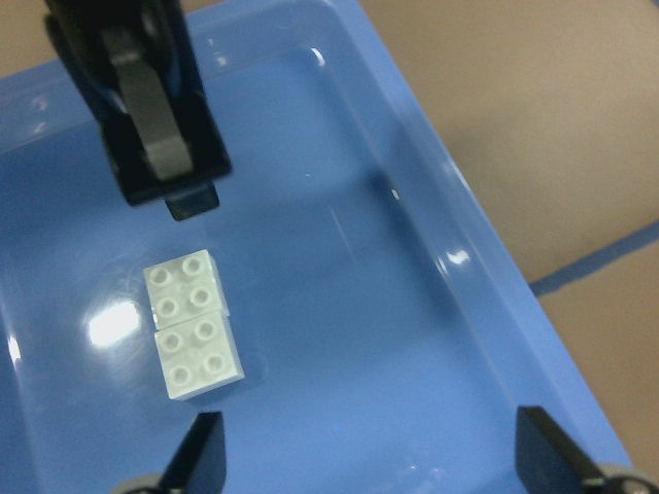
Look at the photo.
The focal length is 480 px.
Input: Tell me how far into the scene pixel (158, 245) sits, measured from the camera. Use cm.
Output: ~26.7 centimeters
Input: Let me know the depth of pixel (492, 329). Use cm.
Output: ~23.5 centimeters
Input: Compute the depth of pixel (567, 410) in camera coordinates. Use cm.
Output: ~20.9 centimeters
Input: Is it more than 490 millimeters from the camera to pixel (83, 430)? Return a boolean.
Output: false
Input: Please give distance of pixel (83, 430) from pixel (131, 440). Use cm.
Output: ~2.5 centimeters
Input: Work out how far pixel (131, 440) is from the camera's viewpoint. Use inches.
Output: ~9.2 inches
